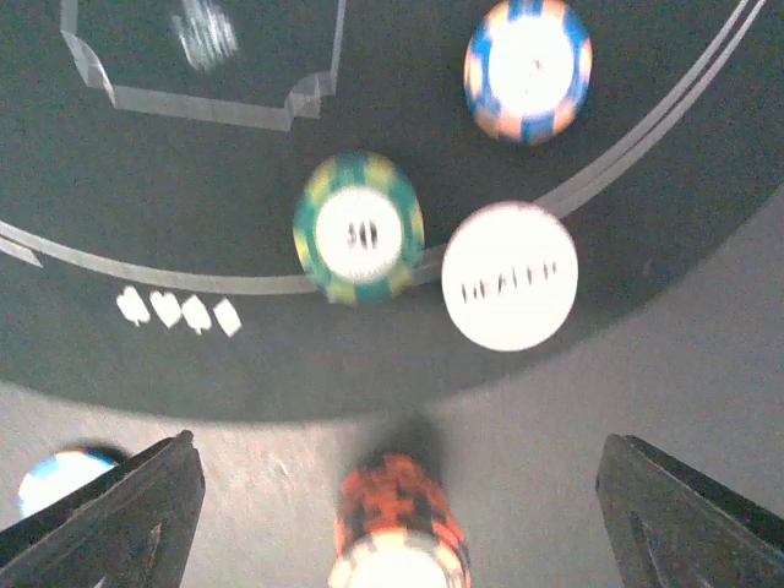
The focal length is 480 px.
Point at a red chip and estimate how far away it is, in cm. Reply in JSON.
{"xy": [398, 533], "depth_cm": 13.5}
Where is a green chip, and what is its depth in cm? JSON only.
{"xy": [358, 229], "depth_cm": 14.6}
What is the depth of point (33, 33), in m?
0.151
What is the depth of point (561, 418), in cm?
17.7
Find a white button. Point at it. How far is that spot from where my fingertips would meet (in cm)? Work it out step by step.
Where the fingertips would meet: pixel (400, 462), depth ≈ 9.6 cm
White button: pixel (508, 276), depth ≈ 16.4 cm
Forward = object depth - fingertip depth = 16.4 - 9.6 = 6.8 cm
Right of the fingertips ≈ 3.9 cm
Down from the fingertips ≈ -4.0 cm
Distance = √(forward² + right² + down²) = √(6.8² + 3.9² + (-4.0)²) = 8.8 cm
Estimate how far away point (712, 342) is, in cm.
17.6
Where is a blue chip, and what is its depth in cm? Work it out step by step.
Position in the image: (528, 67)
Edge pixels: (463, 72), (591, 72)
Apparent size = 591 - 463 = 128 px
True size ≈ 4.1 cm
Distance from the camera = focal length × true size / apparent size = 480 × 4.1 / 128 = 15.4 cm
